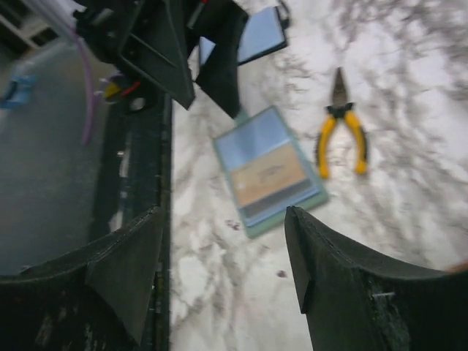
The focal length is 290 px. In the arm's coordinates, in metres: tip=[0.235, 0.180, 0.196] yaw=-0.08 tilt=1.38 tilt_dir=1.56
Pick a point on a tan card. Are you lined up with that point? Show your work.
Tan card: at (276, 170)
Going straight down, the gripper lands at: (294, 273)
Gap right in the image ≈ -0.008 m
Gap up in the image ≈ 0.125 m
Image right, in the arm's axes = (cos(yaw), sin(yaw)) = (cos(-0.08), sin(-0.08)) = (0.997, -0.080)
Image up, in the arm's axes = (-sin(yaw), cos(yaw)) = (0.080, 0.997)
Move = gap right × image right + gap up × image up = -0.008 × (0.997, -0.080) + 0.125 × (0.080, 0.997) = (0.002, 0.125) m
New position = tip + move = (0.235, 0.180) + (0.002, 0.125) = (0.237, 0.305) m
Length of the move = √(0.002² + 0.125²) = 0.125 m
Lined up (within 0.02 m)? 0.125 ≥ 0.02, so no
